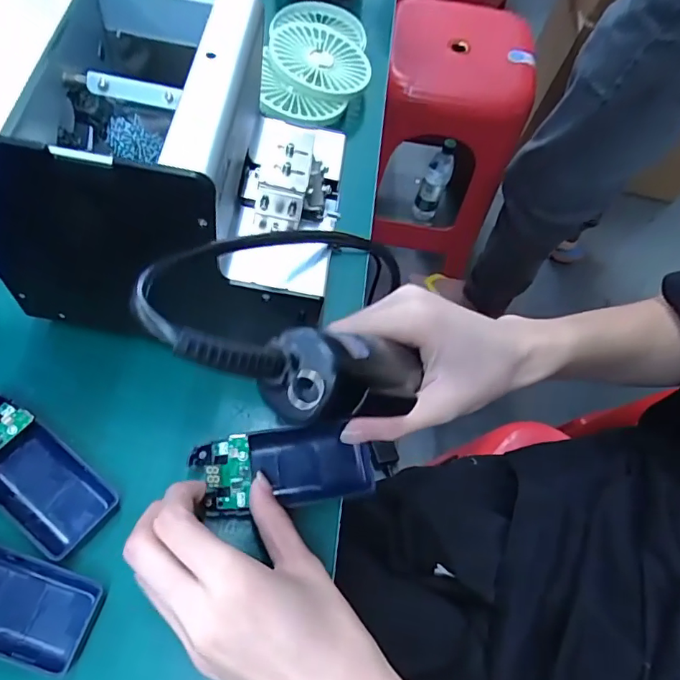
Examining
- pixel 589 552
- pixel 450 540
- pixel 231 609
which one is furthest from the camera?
pixel 450 540

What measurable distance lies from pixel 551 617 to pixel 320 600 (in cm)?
22.2

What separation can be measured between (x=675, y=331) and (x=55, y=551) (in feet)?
1.415

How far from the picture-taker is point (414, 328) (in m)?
0.272

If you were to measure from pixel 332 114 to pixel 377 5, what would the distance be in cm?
25.1

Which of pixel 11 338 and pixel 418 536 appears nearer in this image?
pixel 11 338

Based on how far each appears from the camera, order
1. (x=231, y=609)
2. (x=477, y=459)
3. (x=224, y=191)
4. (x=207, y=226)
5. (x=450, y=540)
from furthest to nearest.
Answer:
(x=477, y=459) → (x=450, y=540) → (x=224, y=191) → (x=207, y=226) → (x=231, y=609)

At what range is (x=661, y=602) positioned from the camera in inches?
13.48

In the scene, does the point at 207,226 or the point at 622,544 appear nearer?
the point at 207,226

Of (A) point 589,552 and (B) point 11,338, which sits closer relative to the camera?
(B) point 11,338

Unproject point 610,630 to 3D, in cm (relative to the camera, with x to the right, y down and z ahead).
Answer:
(18.0, 19.8, 33.2)

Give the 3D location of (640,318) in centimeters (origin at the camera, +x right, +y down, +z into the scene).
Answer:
(21.6, -1.1, 39.0)

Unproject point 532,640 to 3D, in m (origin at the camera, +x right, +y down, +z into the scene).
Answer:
(0.134, 0.213, 0.340)

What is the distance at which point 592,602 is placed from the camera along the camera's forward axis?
1.122 ft

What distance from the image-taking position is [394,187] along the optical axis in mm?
1401

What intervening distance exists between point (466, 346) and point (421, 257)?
1.069m

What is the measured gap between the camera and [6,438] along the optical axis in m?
0.251

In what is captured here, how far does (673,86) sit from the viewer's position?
67.0 cm

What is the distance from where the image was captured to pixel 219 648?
0.592 feet

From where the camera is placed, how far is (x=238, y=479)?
26.1 cm

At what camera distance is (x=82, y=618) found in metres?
0.224

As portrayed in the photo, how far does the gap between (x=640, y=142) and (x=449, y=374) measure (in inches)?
24.93

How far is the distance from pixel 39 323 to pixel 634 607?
0.437 m
